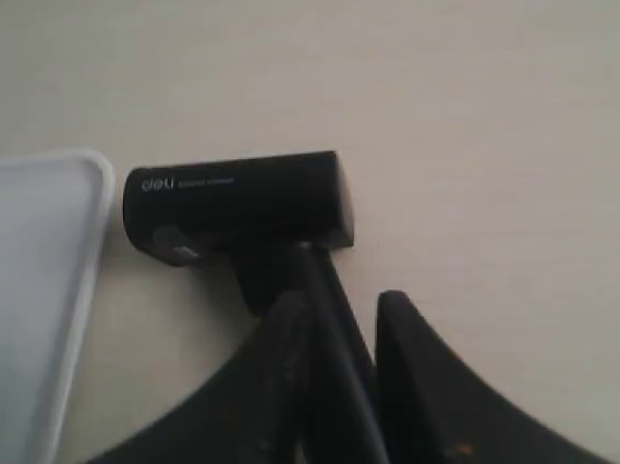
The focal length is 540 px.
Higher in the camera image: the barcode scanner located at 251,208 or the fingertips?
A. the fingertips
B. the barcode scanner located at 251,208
B. the barcode scanner located at 251,208
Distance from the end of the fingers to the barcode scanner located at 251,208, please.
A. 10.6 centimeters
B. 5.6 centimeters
A. 10.6 centimeters
